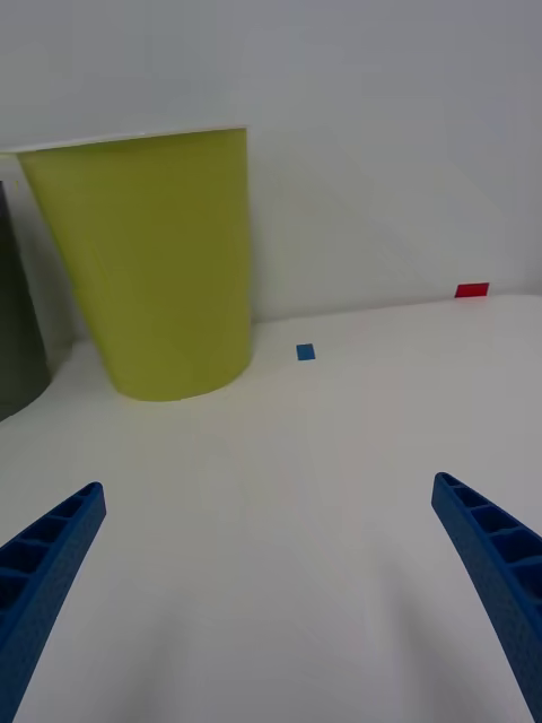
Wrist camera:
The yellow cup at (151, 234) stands 0.22 metres high.
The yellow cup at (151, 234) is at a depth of 0.35 metres.
